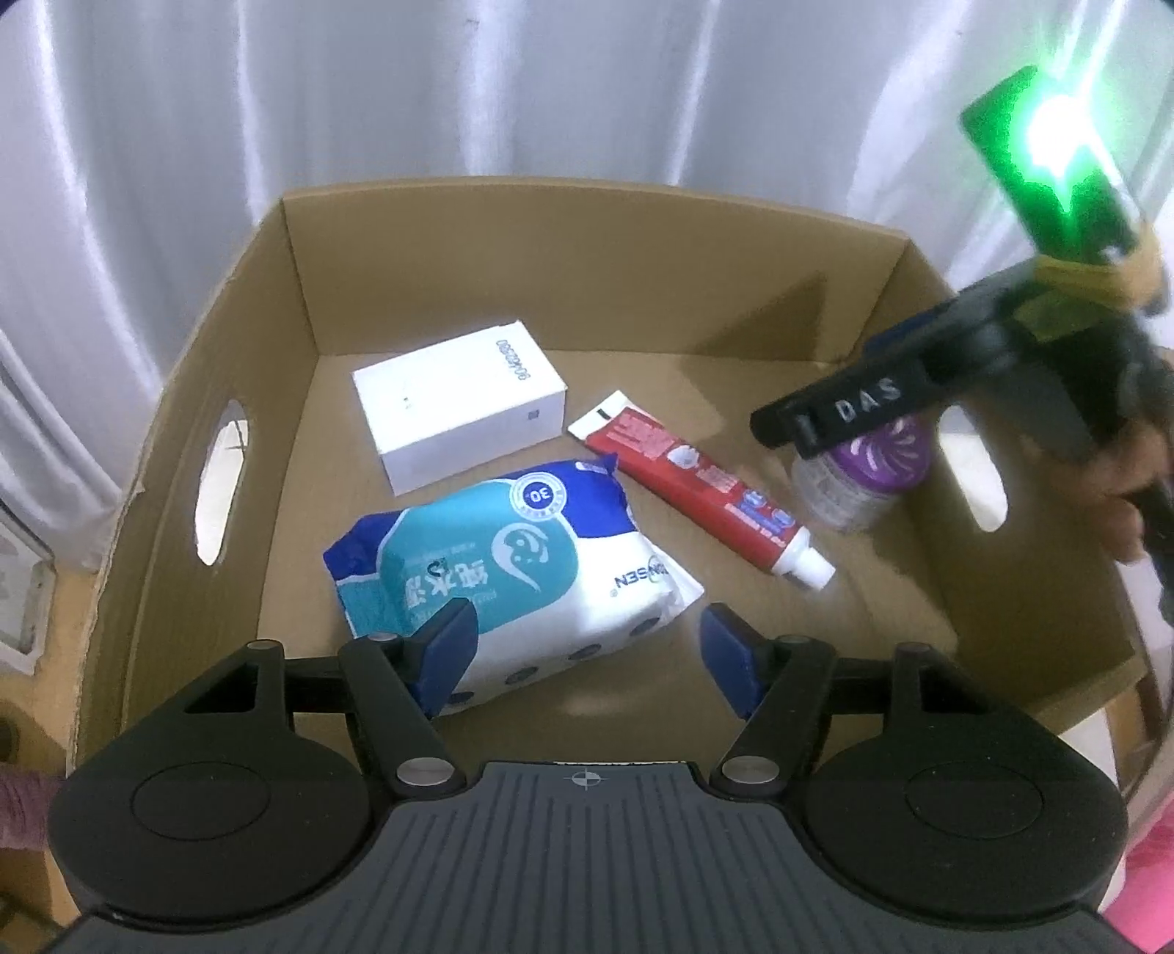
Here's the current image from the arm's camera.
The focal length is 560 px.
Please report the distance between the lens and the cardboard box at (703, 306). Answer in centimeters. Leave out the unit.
32.2

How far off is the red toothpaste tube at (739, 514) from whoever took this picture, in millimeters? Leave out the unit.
263

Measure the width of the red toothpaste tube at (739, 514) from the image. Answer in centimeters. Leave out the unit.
3.0

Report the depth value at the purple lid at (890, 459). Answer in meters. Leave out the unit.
0.248

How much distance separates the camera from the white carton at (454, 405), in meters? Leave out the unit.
0.257

